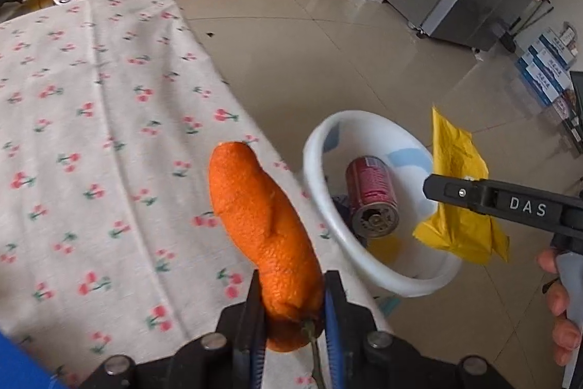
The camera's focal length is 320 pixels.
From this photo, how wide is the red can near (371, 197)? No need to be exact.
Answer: The true width of the red can near (371, 197) is 5cm.
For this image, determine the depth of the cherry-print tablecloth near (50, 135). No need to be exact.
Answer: In camera coordinates, the cherry-print tablecloth near (50, 135) has a depth of 16cm.
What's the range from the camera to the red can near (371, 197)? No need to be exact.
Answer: The depth of the red can near (371, 197) is 30cm.
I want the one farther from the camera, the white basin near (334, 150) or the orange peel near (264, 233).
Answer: Checking the white basin near (334, 150) against the orange peel near (264, 233), the farther from the camera turns out to be the white basin.
